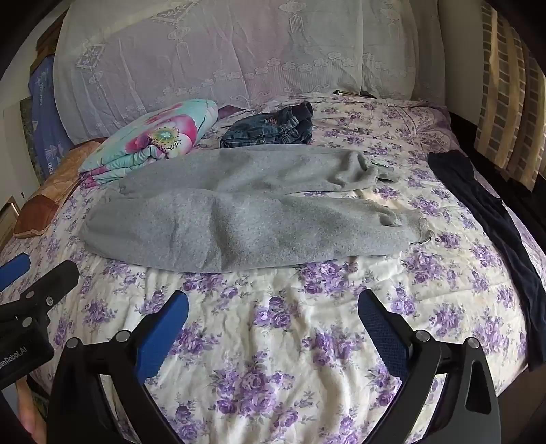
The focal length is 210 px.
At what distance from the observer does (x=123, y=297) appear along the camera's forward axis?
22.7 centimetres

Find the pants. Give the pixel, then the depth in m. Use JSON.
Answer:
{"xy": [246, 219], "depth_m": 0.285}

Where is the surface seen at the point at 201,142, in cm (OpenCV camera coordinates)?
(-25.0, -30.9, 64.1)

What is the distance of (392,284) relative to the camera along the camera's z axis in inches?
9.29

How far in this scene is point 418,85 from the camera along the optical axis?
56.6 cm

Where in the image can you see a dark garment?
[491,222]

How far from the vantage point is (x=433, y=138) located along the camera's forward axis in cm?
56.0

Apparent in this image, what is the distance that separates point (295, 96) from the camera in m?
0.666

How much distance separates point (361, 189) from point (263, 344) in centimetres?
34.4

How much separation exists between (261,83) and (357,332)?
33.24 inches

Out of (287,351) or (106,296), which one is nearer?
(287,351)

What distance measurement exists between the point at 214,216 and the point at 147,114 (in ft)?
2.484

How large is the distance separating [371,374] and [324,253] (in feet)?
0.502

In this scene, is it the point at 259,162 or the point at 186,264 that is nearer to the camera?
the point at 186,264

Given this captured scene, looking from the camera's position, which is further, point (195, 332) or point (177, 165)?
point (177, 165)

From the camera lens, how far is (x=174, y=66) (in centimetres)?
57.4

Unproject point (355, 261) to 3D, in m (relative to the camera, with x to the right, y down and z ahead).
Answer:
(0.109, 0.038, 0.266)

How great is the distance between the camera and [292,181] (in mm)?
409

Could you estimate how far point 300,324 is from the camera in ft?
0.685
